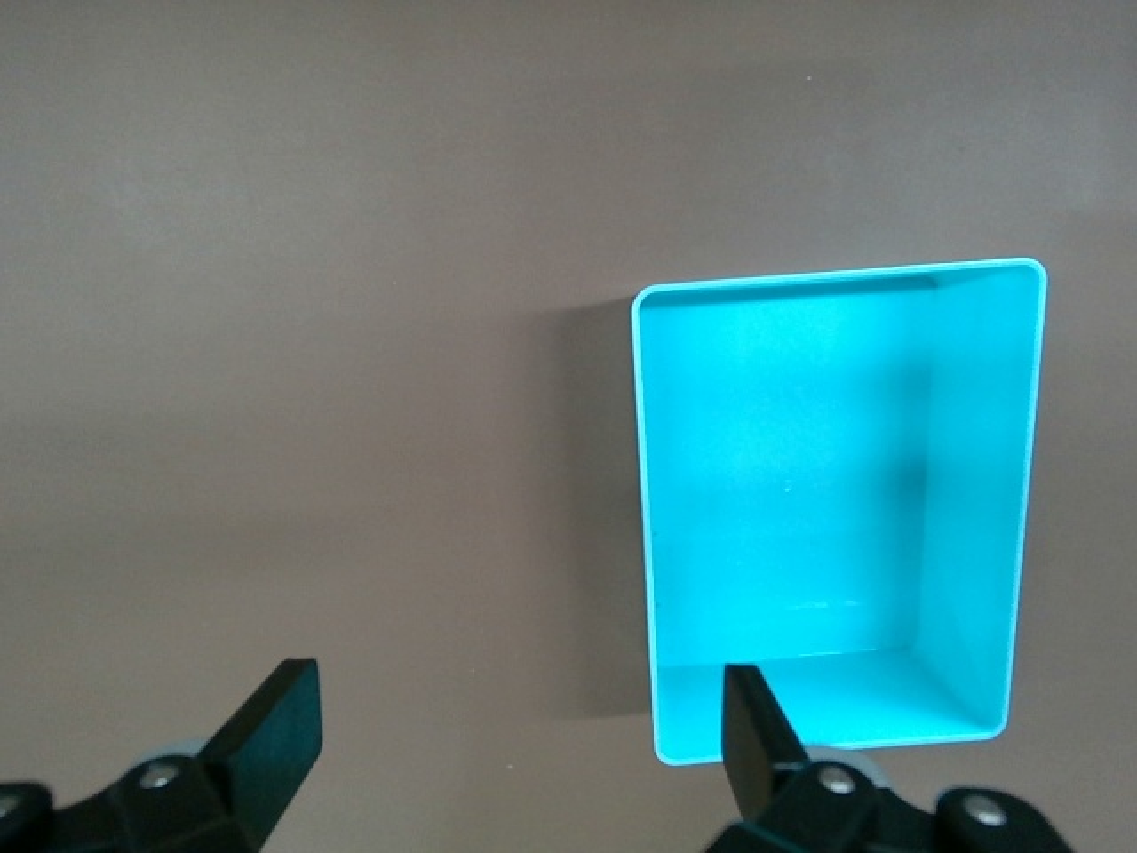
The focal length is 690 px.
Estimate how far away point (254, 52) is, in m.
0.449
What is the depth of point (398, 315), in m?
0.488
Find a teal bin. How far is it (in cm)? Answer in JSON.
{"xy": [839, 418], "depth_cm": 51.2}
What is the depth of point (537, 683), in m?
0.554
